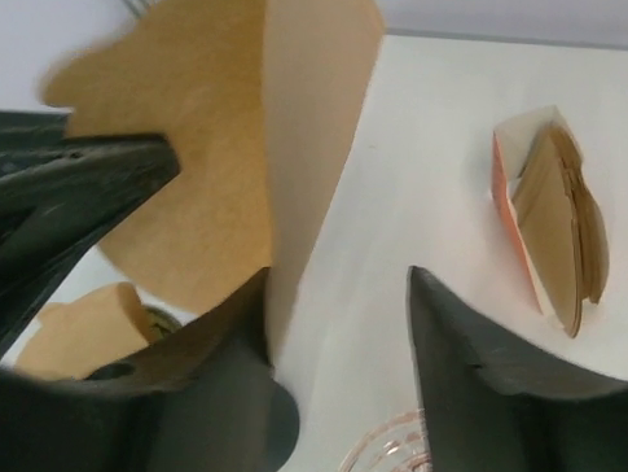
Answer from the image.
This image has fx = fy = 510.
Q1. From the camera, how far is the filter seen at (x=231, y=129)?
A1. 12.0 cm

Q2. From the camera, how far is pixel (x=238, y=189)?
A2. 13.0 cm

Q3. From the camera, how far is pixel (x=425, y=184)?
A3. 53.7 cm

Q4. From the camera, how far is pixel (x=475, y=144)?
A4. 54.0 cm

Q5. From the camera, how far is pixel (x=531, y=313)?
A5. 44.6 cm

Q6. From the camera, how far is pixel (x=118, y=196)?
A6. 11.5 cm

